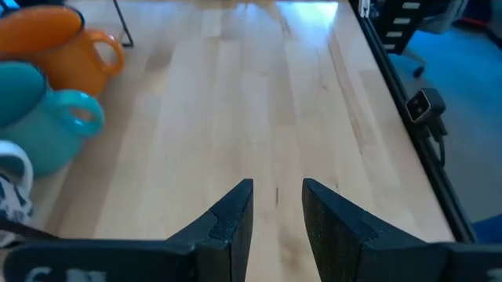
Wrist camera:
Input: Coming at the white mug at (16,204) from the side nearest the gripper: is that from the right or left in the image?
Output: right
Input: If the picture were mirrored top-to-bottom, would the orange mug at (45,38) then sit nearer the top edge than the blue mug at (41,125)?
Output: no
